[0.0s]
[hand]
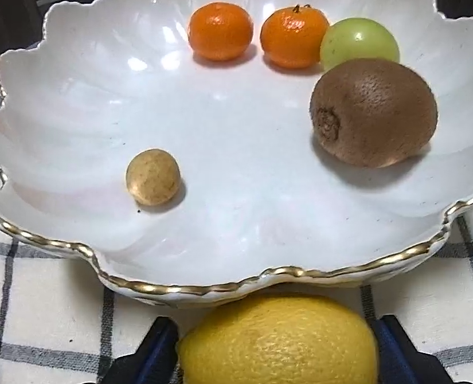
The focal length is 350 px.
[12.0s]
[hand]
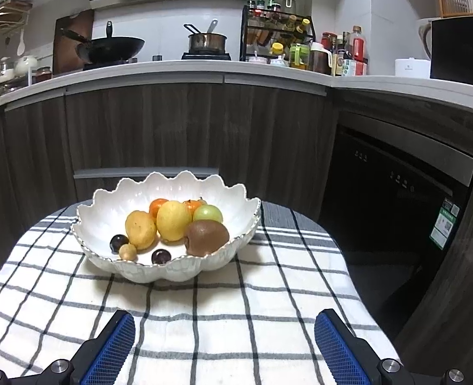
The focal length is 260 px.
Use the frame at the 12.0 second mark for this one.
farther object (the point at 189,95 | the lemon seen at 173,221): The point at 189,95
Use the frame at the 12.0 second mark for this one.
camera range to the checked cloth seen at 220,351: 22.2cm
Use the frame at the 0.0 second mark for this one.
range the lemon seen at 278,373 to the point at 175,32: 24.4cm
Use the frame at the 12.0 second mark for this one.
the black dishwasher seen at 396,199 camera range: 50.7cm
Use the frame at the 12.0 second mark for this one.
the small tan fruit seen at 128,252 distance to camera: 32.2cm
